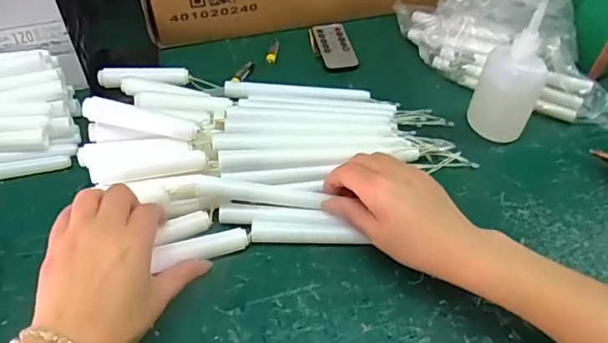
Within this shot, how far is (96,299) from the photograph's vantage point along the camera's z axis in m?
0.295

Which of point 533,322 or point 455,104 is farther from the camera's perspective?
point 455,104

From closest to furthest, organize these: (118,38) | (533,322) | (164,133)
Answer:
(533,322), (164,133), (118,38)

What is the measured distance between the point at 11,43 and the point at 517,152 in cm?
48.8

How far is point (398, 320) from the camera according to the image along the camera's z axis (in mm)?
366

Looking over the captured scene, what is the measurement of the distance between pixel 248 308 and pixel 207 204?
9.1 centimetres

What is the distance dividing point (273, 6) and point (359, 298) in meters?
0.350

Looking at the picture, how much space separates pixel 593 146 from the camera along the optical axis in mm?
482

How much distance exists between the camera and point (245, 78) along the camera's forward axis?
530mm

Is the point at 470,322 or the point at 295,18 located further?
the point at 295,18

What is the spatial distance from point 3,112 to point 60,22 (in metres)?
0.097

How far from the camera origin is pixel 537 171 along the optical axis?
1.529ft

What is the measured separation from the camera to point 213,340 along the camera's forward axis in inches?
13.96

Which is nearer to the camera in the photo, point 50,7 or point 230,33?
point 50,7

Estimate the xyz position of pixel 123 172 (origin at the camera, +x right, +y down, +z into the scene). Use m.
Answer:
(-0.142, 0.001, 0.390)

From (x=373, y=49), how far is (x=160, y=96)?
0.822ft

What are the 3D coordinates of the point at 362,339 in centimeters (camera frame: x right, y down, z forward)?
(4.2, 12.0, 35.7)

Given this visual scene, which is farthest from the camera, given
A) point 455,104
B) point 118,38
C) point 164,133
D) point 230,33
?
point 118,38

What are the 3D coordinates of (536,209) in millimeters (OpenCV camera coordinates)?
(204, 33, 435)

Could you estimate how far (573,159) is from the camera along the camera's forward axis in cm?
47.4

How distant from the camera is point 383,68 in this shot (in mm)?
556

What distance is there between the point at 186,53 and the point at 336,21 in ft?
0.602

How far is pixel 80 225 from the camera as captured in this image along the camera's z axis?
1.063 feet
